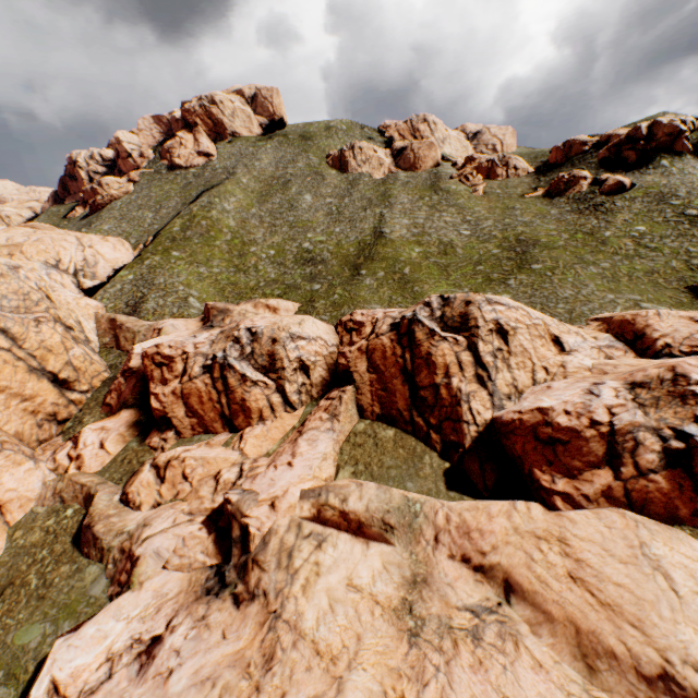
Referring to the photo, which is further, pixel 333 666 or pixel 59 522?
pixel 59 522

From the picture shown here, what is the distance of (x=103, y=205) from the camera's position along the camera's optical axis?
78438 mm

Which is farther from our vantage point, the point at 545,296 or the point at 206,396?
the point at 545,296

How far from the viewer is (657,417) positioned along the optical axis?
17.8 meters

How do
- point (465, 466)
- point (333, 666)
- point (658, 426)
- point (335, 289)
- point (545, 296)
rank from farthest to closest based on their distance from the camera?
point (335, 289)
point (545, 296)
point (465, 466)
point (658, 426)
point (333, 666)

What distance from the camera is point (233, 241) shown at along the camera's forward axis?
2297 inches

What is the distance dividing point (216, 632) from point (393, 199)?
63881 millimetres

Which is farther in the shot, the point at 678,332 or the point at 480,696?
the point at 678,332

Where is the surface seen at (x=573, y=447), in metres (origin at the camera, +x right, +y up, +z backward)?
(12.00, -5.29, -18.69)

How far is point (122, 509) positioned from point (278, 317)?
61.6 ft

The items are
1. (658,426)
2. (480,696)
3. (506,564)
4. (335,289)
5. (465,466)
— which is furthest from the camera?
(335,289)

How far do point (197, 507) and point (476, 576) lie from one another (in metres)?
17.2

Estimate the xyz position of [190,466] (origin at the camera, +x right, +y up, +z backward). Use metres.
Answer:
(-11.47, -8.47, -25.22)

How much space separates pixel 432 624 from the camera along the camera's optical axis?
14.2 meters

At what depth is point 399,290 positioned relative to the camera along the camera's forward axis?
42281mm

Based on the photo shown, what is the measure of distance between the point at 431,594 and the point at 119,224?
85721 mm

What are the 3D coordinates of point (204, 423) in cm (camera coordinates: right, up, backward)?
(-1203, -622, -2906)

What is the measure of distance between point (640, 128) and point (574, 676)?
69447mm

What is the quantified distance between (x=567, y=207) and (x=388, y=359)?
143ft

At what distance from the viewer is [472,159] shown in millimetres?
70062

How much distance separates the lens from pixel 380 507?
61.8ft

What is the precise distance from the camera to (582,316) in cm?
3161

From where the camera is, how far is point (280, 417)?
2867 cm
